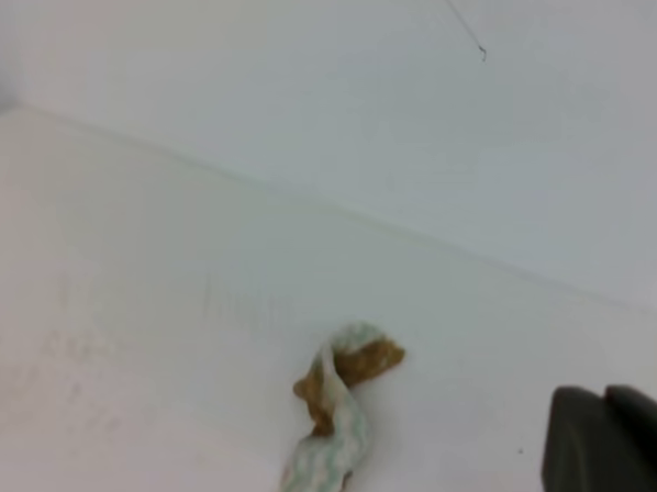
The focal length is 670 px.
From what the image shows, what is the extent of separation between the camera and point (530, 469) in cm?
45.4

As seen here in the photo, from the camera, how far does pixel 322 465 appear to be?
0.423m

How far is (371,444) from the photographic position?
0.456 metres

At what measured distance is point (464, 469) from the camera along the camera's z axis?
1.470ft

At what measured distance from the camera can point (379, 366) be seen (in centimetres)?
51.0

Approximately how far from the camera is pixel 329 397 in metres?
0.464

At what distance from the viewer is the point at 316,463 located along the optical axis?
1.393 ft
